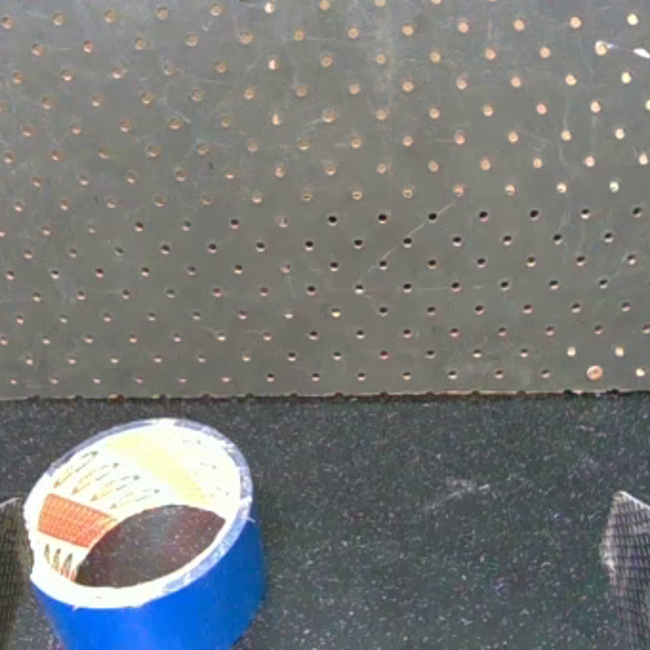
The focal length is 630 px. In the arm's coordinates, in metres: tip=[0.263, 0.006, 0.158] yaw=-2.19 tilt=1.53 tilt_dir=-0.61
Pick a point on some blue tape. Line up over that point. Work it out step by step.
Blue tape: at (195, 618)
Where the gripper would land: below the picture
Gap right in the picture ≈ -0.049 m
Gap up in the picture ≈ 0.061 m
Picture right, in the arm's axes = (cos(yaw), sin(yaw)) = (cos(-2.19), sin(-2.19)) = (-0.580, -0.814)
Picture up, in the arm's axes = (-sin(yaw), cos(yaw)) = (0.814, -0.580)
Move = gap right × picture right + gap up × picture up = -0.049 × (-0.580, -0.814) + 0.061 × (0.814, -0.580) = (0.078, 0.005) m
New position = tip + move = (0.263, 0.006) + (0.078, 0.005) = (0.341, 0.011) m
Length of the move = √(0.078² + 0.005²) = 0.078 m
Lined up to begin with (within 0.02 m)? 0.078 ≥ 0.02, so no
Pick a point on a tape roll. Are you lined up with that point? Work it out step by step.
Tape roll: at (140, 507)
Where the gripper would land: below the picture
Gap right in the picture ≈ -0.094 m
Gap up in the picture ≈ 0.135 m
Picture right, in the arm's axes = (cos(yaw), sin(yaw)) = (cos(-2.19), sin(-2.19)) = (-0.580, -0.814)
Picture up, in the arm's axes = (-sin(yaw), cos(yaw)) = (0.814, -0.580)
Move = gap right × picture right + gap up × picture up = -0.094 × (-0.580, -0.814) + 0.135 × (0.814, -0.580) = (0.164, -0.002) m
New position = tip + move = (0.263, 0.006) + (0.164, -0.002) = (0.427, 0.004) m
Length of the move = √(0.164² + (-0.002)²) = 0.164 m
Lined up (within 0.02 m)? 0.164 ≥ 0.02, so no
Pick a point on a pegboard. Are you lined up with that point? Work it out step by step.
Pegboard: at (420, 176)
Where the gripper would land: below the picture
Gap right in the picture ≈ 0.045 m
Gap up in the picture ≈ 0.235 m
Picture right, in the arm's axes = (cos(yaw), sin(yaw)) = (cos(-2.19), sin(-2.19)) = (-0.580, -0.814)
Picture up, in the arm's axes = (-sin(yaw), cos(yaw)) = (0.814, -0.580)
Move = gap right × picture right + gap up × picture up = 0.045 × (-0.580, -0.814) + 0.235 × (0.814, -0.580) = (0.165, -0.173) m
New position = tip + move = (0.263, 0.006) + (0.165, -0.173) = (0.428, -0.167) m
Length of the move = √(0.165² + (-0.173)²) = 0.239 m
Lined up (within 0.02 m)? 0.239 ≥ 0.02, so no
